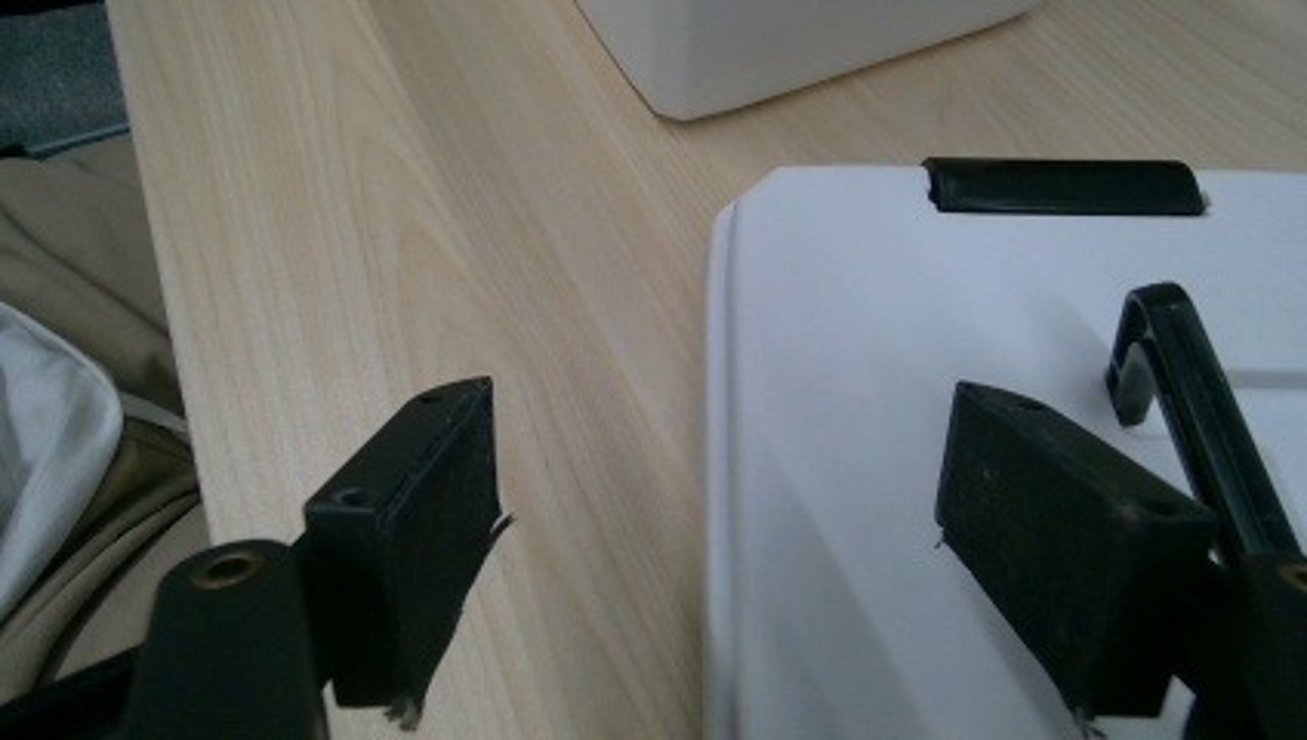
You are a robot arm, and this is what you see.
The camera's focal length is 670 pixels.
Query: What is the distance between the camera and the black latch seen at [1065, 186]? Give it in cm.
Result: 17.0 cm
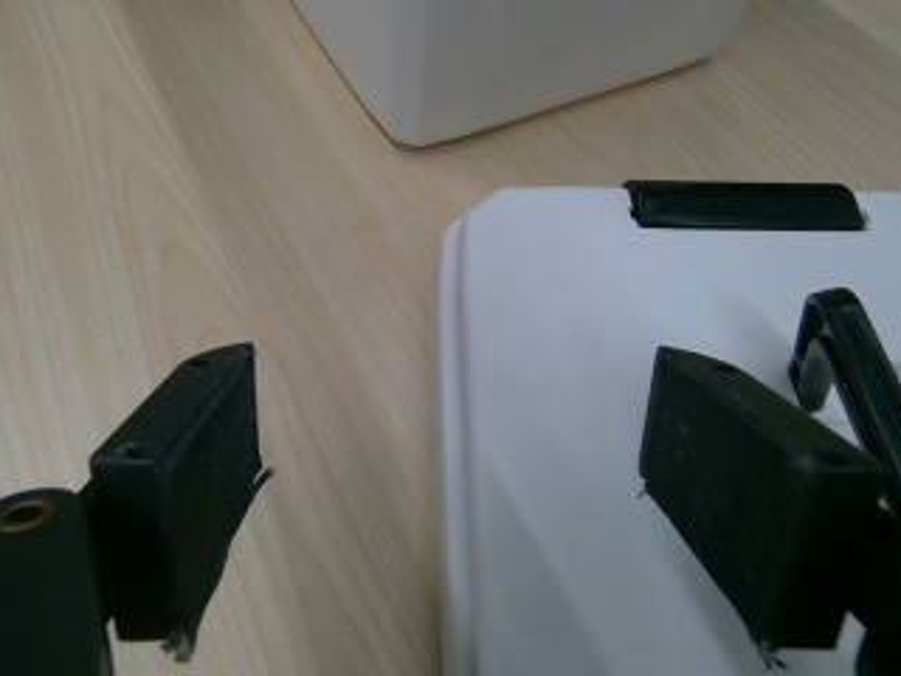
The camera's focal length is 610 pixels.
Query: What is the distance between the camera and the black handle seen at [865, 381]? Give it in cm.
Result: 11.1 cm
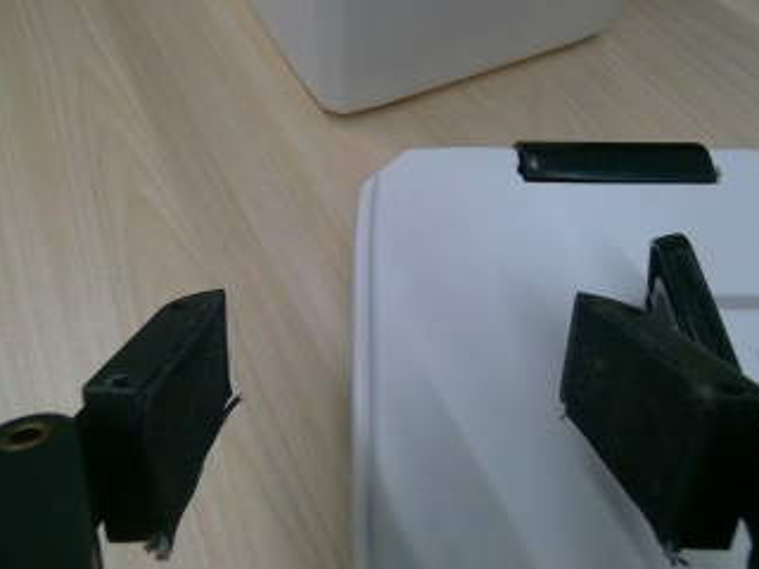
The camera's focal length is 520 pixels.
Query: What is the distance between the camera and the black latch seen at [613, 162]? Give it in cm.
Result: 17.9 cm
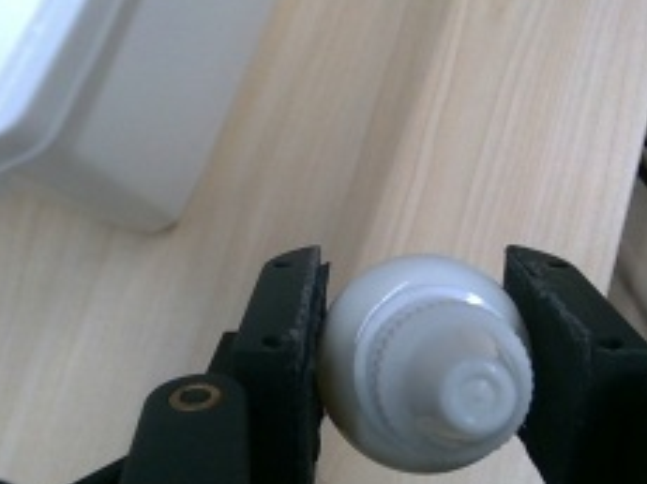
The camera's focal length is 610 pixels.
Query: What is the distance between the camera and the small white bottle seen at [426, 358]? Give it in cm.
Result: 7.8 cm
